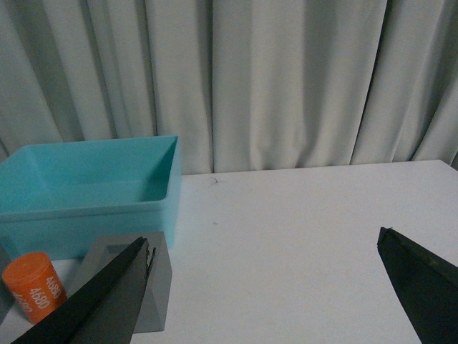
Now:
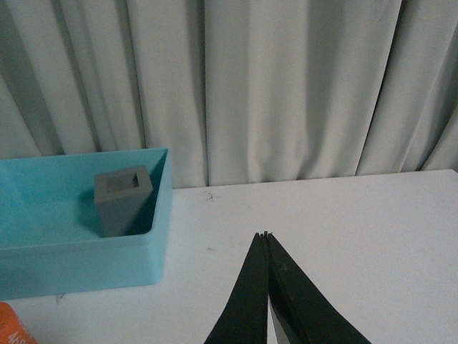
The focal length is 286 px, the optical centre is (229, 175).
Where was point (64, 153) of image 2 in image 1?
[84, 139]
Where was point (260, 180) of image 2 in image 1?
[262, 167]
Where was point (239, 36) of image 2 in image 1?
[243, 34]
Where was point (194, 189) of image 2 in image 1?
[201, 175]
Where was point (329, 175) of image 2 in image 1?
[326, 164]
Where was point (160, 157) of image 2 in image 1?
[171, 143]
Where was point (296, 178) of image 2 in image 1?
[295, 166]
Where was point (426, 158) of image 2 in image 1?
[416, 150]
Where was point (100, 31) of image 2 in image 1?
[122, 29]
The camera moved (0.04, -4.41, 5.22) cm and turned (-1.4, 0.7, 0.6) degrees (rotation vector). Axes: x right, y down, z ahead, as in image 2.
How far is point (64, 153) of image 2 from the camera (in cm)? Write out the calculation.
Same point in image 1: (84, 139)
Lens distortion: small
Without the rotation = (84, 139) rotated by (1.4, -0.7, -0.6) degrees = (79, 133)
Shift in y = 133 - 153 = -20 px
Pixels from centre = 133 - 175 = -42 px
Depth = (focal length * move down - pixels from centre * move ahead) / shift = (286 * (-4.41) - (-42) * 5.22) / (-20) = (-1261.26 - (-219.24)) / (-20) = -1042.02 / (-20) = 52.1 cm
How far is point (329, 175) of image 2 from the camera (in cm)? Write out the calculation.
Same point in image 1: (326, 164)
Lens distortion: small
Without the rotation = (326, 164) rotated by (1.4, -0.7, -0.6) degrees = (322, 156)
Shift in y = 156 - 175 = -19 px
Pixels from centre = 156 - 175 = -19 px
Depth = (focal length * move down - pixels from centre * move ahead) / shift = (286 * (-4.41) - (-19) * 5.22) / (-19) = (-1261.26 - (-99.18)) / (-19) = -1162.08 / (-19) = 61.2 cm
